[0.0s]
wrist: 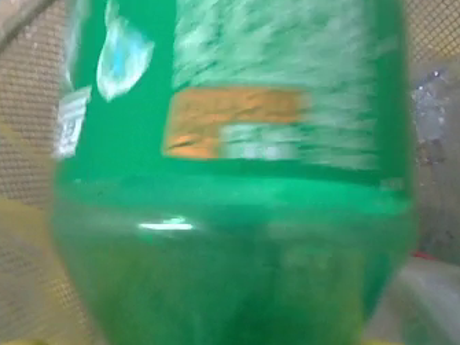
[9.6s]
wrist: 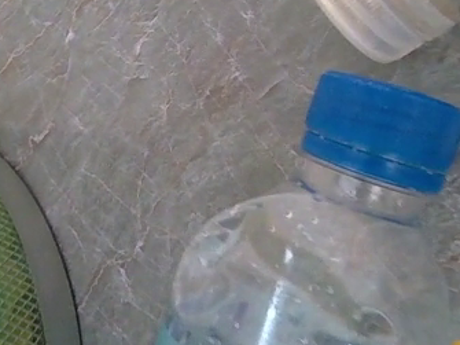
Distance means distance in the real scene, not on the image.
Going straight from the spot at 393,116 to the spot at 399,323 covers 39 millimetres.
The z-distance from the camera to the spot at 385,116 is 106 millimetres.
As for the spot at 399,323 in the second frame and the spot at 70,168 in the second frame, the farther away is the spot at 70,168 in the second frame.
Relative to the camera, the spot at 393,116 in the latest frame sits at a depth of 105 millimetres.
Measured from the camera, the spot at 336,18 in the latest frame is 119 millimetres away.
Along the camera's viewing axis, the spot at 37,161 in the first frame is 238 millimetres out.
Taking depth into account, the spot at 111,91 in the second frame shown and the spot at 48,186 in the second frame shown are 50 millimetres apart.
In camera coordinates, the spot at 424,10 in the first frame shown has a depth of 246 millimetres.
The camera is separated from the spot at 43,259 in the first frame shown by 234 millimetres.
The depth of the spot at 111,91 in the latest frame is 201 millimetres.
